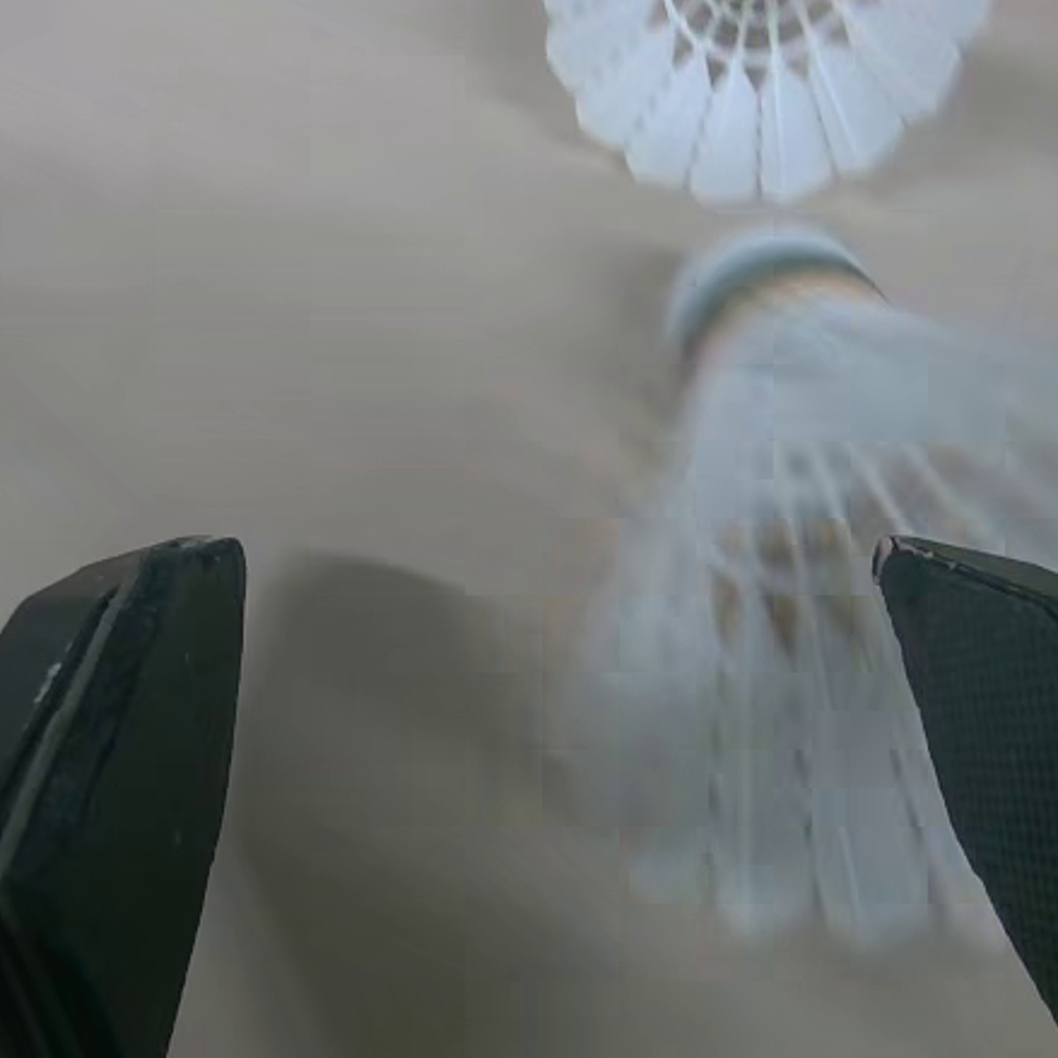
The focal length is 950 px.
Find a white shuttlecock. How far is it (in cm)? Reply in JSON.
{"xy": [750, 46], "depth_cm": 16.1}
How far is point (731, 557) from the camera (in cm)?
11.0
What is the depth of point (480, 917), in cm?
8.7
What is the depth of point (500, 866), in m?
0.090
